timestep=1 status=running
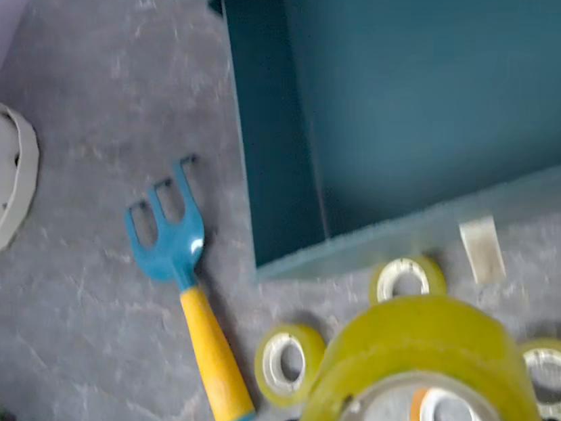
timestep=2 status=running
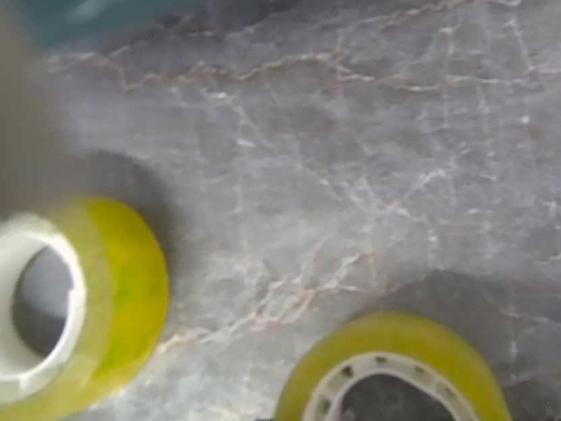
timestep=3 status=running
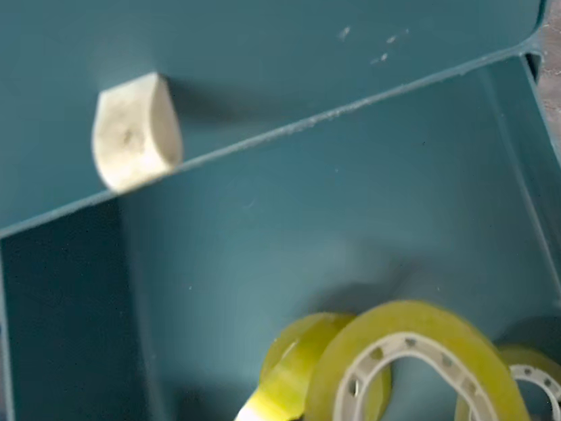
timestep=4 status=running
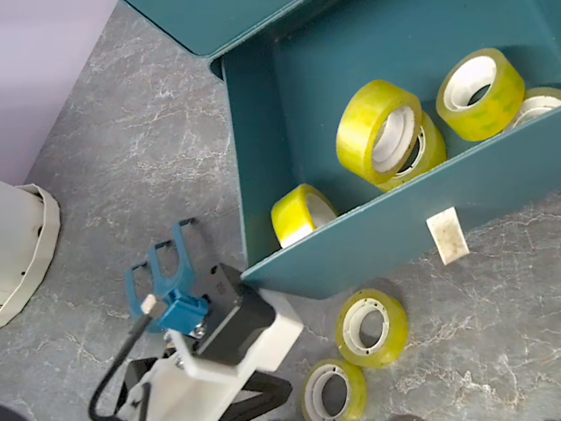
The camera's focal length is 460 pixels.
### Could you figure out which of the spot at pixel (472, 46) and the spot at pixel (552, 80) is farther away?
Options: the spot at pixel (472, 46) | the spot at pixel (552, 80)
the spot at pixel (472, 46)

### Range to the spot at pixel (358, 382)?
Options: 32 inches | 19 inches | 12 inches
12 inches

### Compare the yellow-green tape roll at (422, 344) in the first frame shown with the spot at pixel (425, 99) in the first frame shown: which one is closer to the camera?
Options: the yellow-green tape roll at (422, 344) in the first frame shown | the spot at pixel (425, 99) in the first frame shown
the yellow-green tape roll at (422, 344) in the first frame shown

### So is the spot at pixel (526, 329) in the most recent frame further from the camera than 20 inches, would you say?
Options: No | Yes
No

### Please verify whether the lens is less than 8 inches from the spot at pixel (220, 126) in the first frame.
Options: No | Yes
No

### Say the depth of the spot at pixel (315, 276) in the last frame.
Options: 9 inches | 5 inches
9 inches

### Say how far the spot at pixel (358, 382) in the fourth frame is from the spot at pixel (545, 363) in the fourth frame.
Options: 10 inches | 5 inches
5 inches

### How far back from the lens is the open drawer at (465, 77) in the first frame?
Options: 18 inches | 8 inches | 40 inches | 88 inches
8 inches

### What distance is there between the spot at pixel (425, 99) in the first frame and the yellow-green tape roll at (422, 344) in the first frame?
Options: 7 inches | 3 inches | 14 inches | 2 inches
7 inches

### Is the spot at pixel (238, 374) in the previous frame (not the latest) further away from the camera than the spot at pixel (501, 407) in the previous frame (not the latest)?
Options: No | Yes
Yes

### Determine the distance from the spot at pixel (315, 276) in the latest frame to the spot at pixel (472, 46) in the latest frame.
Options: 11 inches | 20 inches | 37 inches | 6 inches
6 inches

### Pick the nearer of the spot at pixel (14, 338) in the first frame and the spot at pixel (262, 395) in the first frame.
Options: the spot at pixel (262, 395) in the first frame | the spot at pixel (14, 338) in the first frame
the spot at pixel (262, 395) in the first frame

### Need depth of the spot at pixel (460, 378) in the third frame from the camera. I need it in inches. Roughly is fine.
3 inches.

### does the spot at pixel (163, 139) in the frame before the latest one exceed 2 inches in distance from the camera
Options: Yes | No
Yes

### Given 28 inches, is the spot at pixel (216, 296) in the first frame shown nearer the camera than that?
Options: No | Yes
Yes

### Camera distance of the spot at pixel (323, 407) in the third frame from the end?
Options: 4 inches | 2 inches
4 inches

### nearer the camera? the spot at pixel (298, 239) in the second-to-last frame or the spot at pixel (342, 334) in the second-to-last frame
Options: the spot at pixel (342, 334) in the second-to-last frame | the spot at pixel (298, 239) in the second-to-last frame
the spot at pixel (342, 334) in the second-to-last frame

